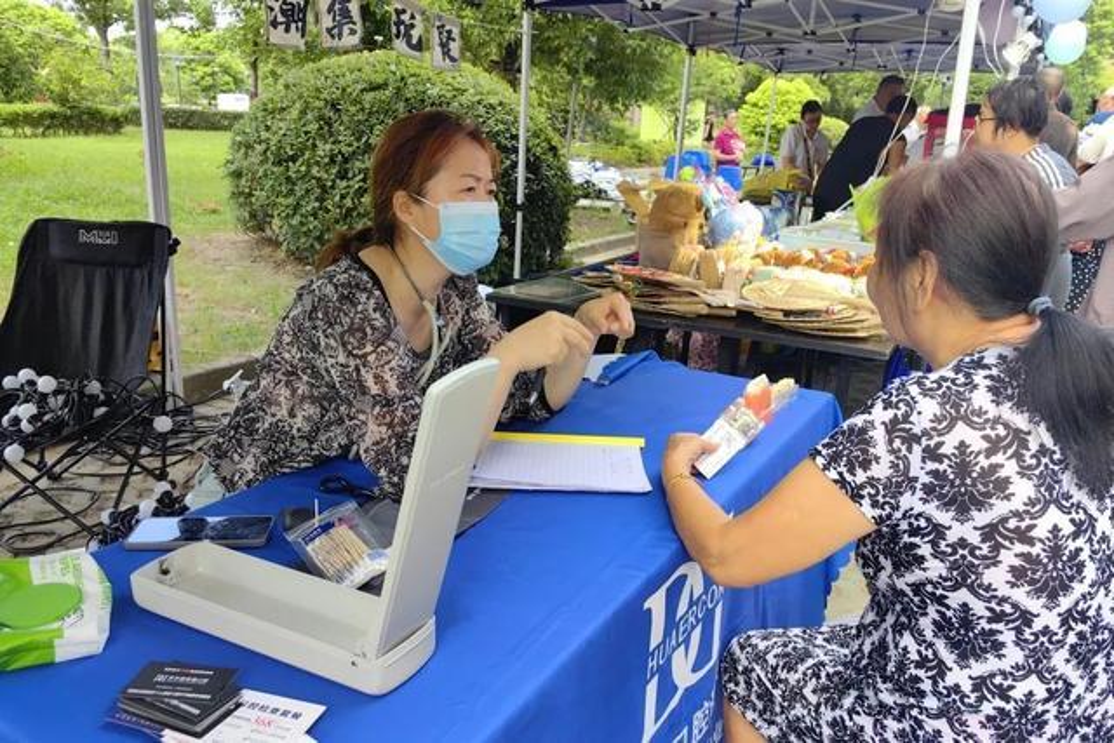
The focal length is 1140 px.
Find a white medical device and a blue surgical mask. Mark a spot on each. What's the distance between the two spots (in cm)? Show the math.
White medical device: at (328, 606), depth ≈ 112.4 cm
Blue surgical mask: at (463, 235), depth ≈ 164.1 cm
Offset across the image ≈ 43.5 cm
Depth offset = 164.1 − 112.4 = 51.7 cm
Total distance = √(offset across the image² + depth offset²) = √(43.5² + 51.7²) = 67.6 cm
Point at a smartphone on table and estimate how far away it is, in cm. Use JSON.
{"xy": [199, 531], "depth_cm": 130.4}
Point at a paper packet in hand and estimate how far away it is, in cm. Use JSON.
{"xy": [744, 421], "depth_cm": 168.1}
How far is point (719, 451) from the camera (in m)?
1.573
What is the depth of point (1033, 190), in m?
1.201
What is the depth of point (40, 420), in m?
2.294
